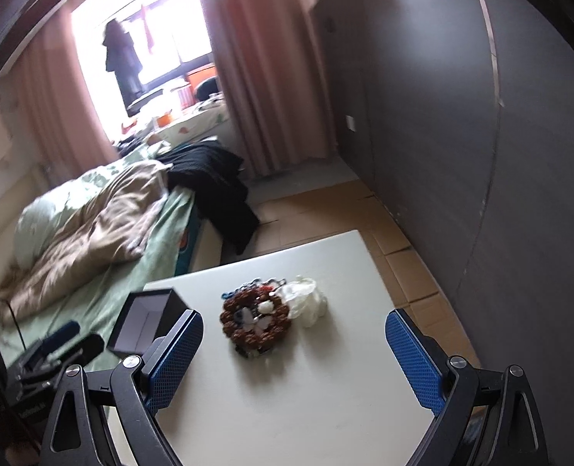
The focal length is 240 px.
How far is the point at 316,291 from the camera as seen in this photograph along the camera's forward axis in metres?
0.296

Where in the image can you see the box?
[146, 321]

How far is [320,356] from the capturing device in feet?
0.806

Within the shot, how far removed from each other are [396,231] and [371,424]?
3.098ft

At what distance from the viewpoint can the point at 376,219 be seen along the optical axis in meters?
1.094

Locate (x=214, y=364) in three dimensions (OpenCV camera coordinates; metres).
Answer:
(-0.096, 0.171, 0.267)

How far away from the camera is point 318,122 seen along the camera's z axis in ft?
5.009

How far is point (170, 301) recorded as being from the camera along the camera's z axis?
304mm

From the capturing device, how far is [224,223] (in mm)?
1064

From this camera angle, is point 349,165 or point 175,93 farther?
point 175,93

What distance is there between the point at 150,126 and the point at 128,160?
0.941 metres

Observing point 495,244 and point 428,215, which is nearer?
point 495,244

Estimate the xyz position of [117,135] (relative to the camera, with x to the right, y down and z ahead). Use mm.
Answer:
(-1840, -1091, 1944)

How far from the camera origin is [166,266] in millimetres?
564

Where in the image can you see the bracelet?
[255,321]

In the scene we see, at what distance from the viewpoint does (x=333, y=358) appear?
23.9cm

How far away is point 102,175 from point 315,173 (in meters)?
1.476

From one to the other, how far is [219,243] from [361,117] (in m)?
0.927

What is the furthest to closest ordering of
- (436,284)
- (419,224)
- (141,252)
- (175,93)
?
(175,93) > (419,224) > (436,284) > (141,252)
